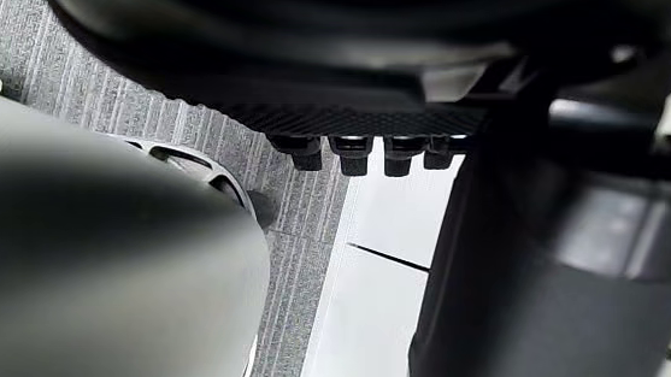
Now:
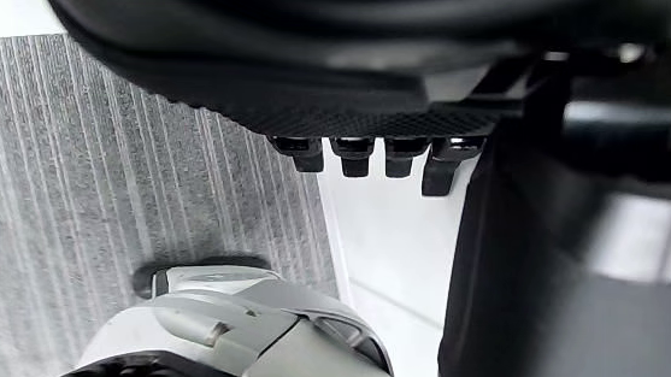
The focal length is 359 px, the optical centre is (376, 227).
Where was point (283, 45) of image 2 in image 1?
on the gripper
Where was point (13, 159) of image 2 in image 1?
hidden
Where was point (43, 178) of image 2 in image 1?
hidden
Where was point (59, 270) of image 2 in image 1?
[91, 118]
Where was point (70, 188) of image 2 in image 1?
hidden
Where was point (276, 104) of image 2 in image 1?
on the gripper
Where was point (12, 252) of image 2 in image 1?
[58, 82]
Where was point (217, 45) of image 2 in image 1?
on the gripper
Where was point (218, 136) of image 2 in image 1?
hidden
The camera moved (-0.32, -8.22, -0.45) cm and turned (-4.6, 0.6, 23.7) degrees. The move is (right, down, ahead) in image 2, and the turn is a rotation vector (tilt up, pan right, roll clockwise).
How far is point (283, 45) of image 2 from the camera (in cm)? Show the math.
Match in image 1: it moves with the camera, so can't triangulate
Depth by eye ≈ 4.7 cm
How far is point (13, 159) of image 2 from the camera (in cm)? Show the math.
Match in image 1: hidden, so can't triangulate
Depth by eye ≈ 50.8 cm
